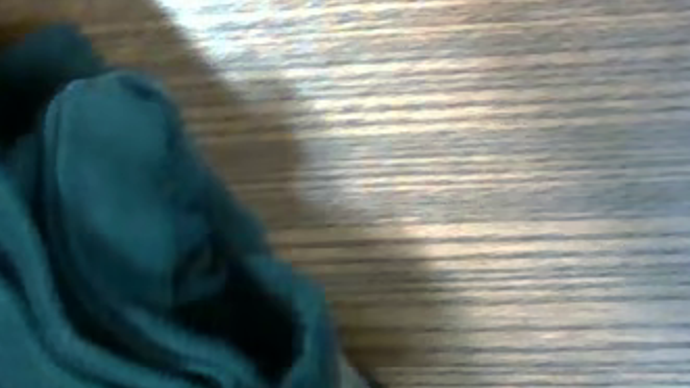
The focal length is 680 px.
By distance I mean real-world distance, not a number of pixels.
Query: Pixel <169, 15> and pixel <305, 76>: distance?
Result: 2.3 cm.
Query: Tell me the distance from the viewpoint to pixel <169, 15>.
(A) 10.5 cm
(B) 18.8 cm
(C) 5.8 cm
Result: (A) 10.5 cm
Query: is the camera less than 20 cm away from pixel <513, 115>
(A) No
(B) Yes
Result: (B) Yes
